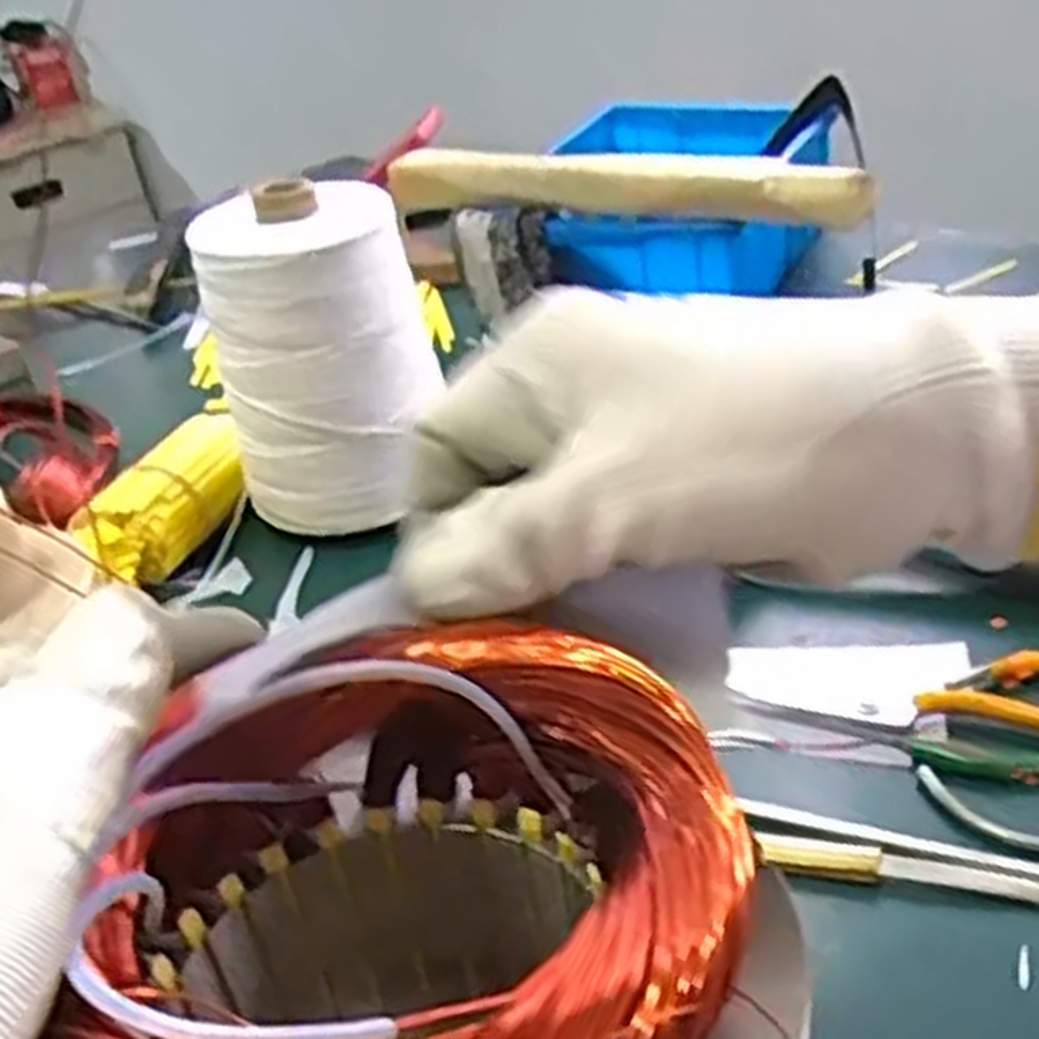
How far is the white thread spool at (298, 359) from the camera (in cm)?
65.2
